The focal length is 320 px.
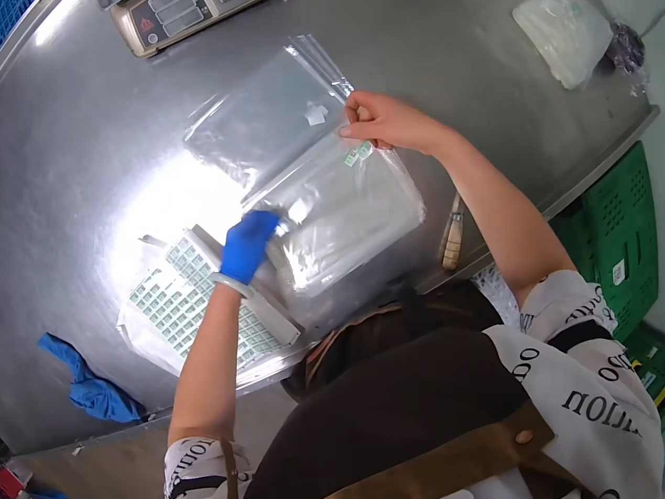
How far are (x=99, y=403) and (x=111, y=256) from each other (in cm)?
35.3

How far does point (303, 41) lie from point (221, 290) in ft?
1.309

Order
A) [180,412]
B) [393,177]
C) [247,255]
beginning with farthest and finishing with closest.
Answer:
[393,177]
[247,255]
[180,412]

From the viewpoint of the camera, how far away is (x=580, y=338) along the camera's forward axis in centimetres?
22.2

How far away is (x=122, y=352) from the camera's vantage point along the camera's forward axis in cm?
52.8

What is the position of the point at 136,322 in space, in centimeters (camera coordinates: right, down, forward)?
(-35.9, 13.8, 50.9)

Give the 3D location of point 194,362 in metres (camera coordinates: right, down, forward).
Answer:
(-0.168, 0.142, 0.360)

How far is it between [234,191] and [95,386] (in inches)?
20.97

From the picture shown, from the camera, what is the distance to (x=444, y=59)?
443mm

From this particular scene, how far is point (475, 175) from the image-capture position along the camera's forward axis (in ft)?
1.088

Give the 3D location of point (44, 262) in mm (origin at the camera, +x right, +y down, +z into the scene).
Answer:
(-585, 25, 468)

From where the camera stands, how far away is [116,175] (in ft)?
1.492

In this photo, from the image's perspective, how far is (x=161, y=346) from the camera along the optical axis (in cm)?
52.6

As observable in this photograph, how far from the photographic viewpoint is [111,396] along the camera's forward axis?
1.722 feet

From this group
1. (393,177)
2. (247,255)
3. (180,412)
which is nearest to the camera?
(180,412)

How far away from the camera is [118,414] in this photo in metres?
0.528

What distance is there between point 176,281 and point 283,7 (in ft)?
1.657

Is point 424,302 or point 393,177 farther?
point 393,177

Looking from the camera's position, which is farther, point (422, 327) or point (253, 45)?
point (253, 45)

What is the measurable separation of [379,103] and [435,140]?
0.078m

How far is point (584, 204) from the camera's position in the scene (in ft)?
1.599

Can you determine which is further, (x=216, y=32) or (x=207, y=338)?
(x=216, y=32)

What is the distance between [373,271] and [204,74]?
0.425 meters
